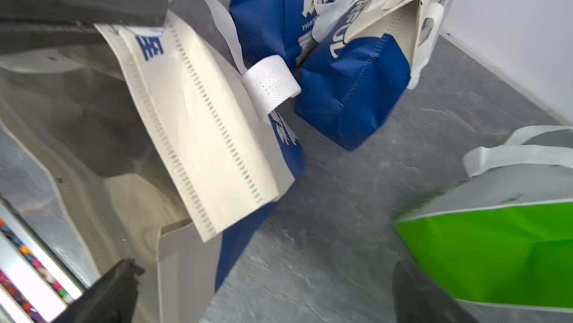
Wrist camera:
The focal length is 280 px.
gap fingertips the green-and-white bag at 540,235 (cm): 28.9
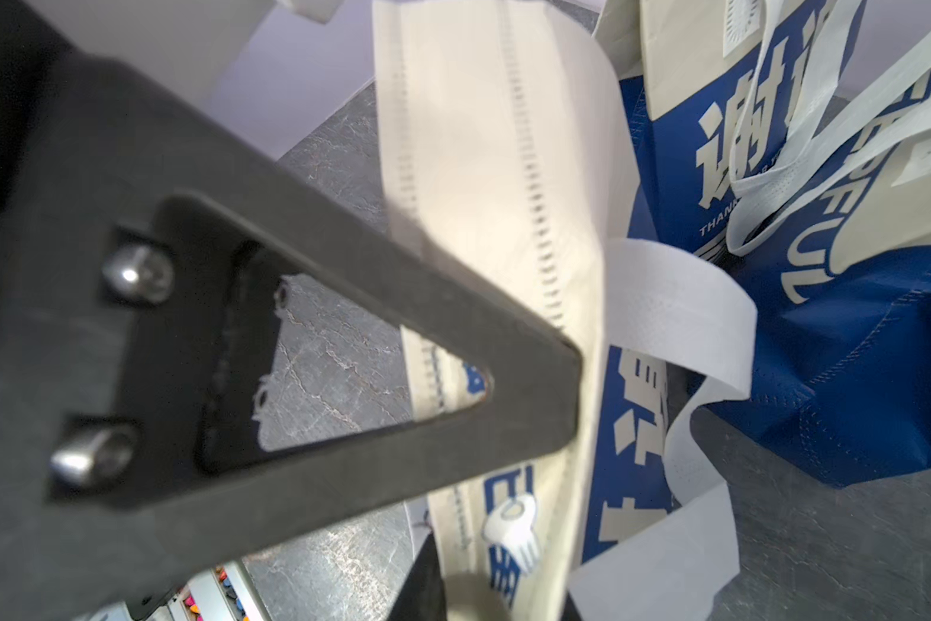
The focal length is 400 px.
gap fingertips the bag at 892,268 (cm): 21.2
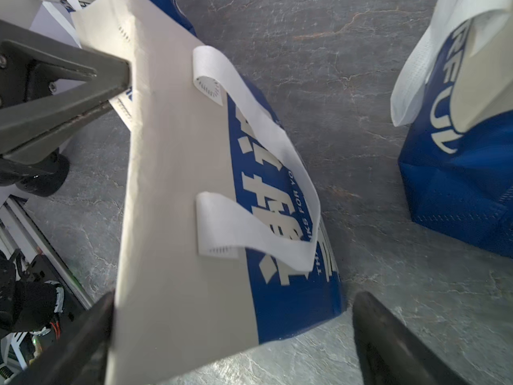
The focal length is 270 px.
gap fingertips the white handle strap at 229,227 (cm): 3.4
